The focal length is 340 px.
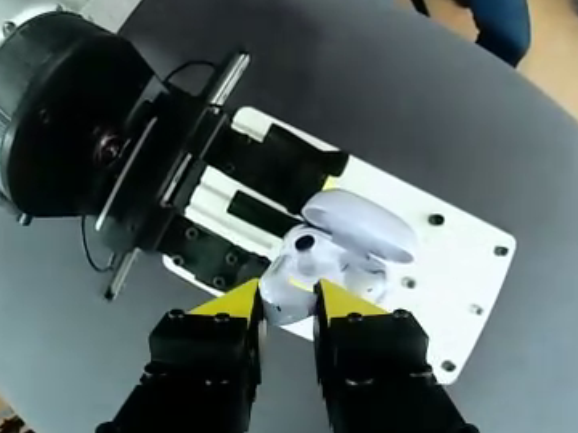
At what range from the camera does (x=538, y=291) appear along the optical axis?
11.45 inches

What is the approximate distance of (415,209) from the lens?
286 millimetres

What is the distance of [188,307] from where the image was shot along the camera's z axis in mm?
286

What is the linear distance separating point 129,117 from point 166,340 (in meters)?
0.084

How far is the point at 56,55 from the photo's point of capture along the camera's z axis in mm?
67

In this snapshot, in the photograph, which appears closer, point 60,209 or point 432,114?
point 60,209

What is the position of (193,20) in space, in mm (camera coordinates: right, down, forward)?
(-101, -198, 297)

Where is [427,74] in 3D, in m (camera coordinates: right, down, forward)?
(0.140, -0.139, 0.298)

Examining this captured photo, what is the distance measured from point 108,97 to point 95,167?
0.028 m

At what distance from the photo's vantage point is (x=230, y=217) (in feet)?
0.930

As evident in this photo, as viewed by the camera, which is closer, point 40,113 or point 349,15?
point 40,113

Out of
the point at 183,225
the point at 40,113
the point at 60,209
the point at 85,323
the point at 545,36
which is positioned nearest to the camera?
the point at 40,113

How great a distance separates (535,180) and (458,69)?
148 millimetres

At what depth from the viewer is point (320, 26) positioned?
0.299 metres

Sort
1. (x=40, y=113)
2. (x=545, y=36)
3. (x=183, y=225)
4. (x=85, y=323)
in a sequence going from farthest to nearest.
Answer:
(x=545, y=36) > (x=85, y=323) > (x=183, y=225) > (x=40, y=113)

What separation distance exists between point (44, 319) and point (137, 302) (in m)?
0.125

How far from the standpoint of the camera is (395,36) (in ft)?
0.983

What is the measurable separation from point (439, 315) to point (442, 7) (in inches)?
48.97

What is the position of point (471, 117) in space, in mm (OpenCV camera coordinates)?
(184, -94, 297)

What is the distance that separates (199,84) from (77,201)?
8.62 inches

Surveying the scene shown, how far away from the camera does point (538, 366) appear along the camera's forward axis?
0.288 metres

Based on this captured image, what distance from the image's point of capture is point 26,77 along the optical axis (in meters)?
0.064

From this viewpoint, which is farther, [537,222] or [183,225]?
[537,222]
